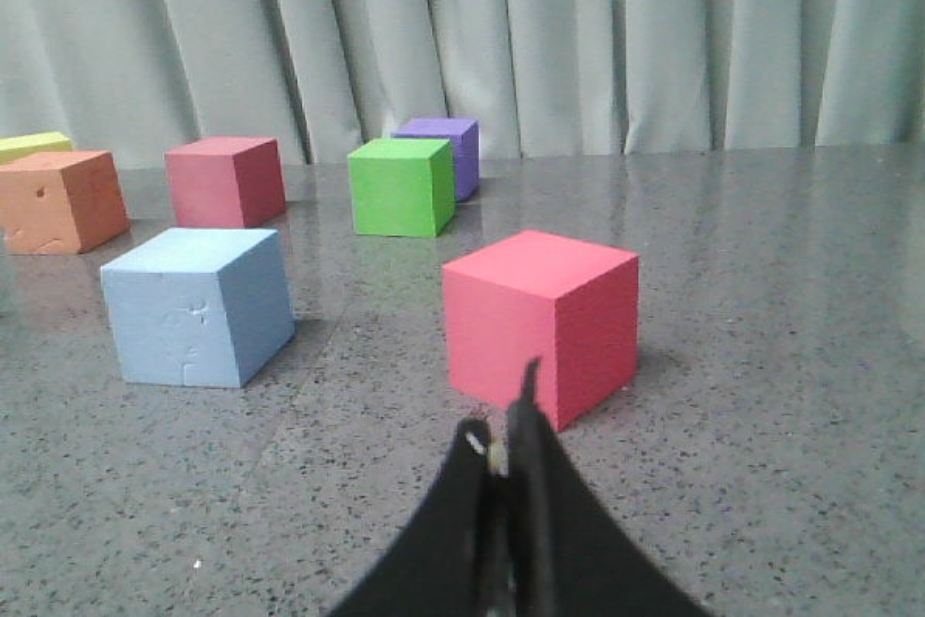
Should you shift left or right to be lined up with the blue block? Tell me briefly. My answer: left.
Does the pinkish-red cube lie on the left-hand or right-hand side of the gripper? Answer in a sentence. That's right.
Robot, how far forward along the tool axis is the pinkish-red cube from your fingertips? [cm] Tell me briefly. 16.7cm.
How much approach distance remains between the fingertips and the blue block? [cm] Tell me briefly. 22.0cm.
